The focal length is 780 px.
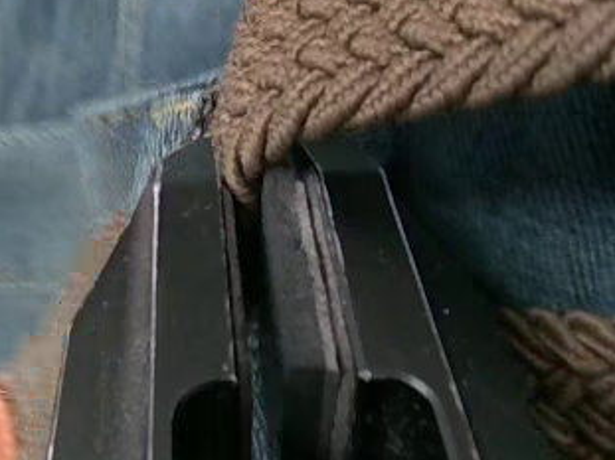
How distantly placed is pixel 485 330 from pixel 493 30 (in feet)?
0.077

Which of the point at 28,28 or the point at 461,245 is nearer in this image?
the point at 461,245

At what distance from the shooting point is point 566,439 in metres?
0.076

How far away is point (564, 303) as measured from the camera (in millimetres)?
82

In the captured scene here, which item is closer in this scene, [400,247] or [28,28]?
[400,247]

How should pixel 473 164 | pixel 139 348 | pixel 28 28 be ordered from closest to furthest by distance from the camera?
pixel 139 348, pixel 473 164, pixel 28 28

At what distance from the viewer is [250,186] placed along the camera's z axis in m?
0.073

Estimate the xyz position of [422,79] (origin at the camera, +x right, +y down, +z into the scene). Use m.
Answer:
(0.009, -0.013, 0.065)

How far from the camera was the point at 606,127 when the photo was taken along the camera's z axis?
0.077 metres

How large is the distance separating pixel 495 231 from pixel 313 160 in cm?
2.5

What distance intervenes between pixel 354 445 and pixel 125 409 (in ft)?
0.059

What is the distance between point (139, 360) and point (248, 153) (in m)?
0.022

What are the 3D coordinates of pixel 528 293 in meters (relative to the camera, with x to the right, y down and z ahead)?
(0.023, 0.006, 0.085)

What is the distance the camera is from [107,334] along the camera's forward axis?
0.064 metres

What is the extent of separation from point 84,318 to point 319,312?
0.021m

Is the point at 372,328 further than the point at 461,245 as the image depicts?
No

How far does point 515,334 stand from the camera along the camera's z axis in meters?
0.079

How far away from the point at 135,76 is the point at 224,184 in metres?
0.074

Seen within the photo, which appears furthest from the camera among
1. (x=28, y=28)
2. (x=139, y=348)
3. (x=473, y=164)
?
(x=28, y=28)

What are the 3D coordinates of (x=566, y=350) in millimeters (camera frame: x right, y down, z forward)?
(24, 11, 77)

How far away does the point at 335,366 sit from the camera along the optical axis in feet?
0.204

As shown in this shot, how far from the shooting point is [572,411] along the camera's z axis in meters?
0.075

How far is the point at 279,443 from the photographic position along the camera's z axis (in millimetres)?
66
